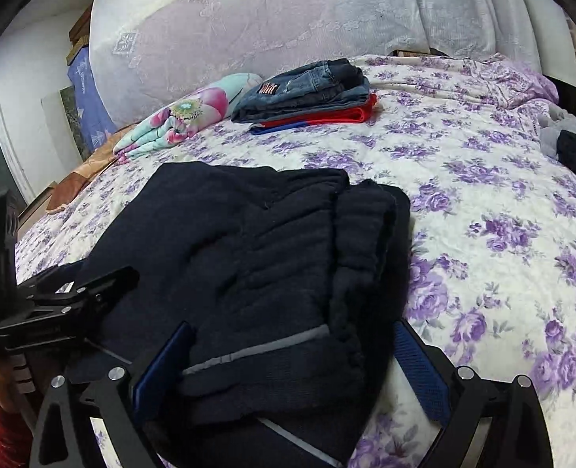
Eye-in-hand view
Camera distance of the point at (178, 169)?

212 millimeters.

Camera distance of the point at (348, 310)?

84 millimeters.

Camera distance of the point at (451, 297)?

105 millimeters.

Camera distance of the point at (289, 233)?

109 millimeters.

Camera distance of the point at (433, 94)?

438 millimeters.

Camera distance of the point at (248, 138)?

425 millimeters.

